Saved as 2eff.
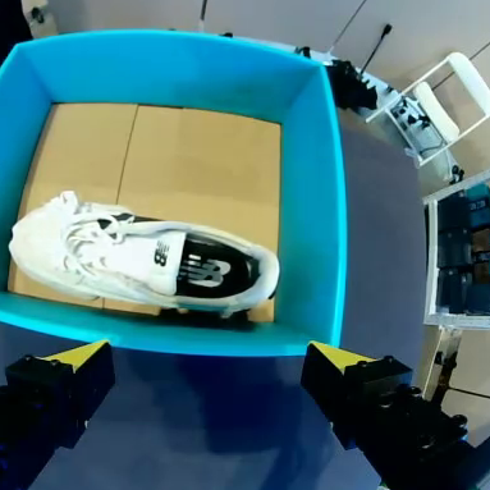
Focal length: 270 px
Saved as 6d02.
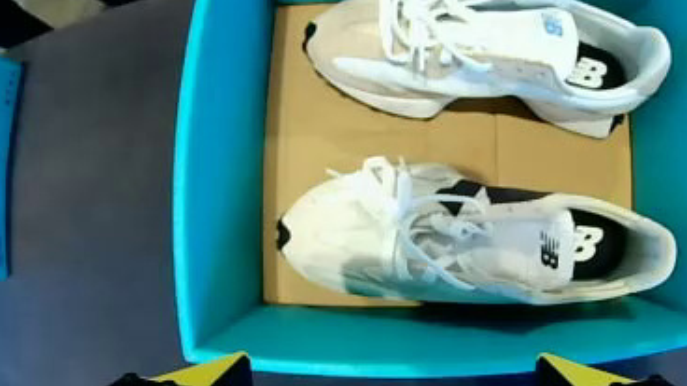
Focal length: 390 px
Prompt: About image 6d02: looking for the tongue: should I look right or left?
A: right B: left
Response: A

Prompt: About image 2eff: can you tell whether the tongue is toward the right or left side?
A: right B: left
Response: B

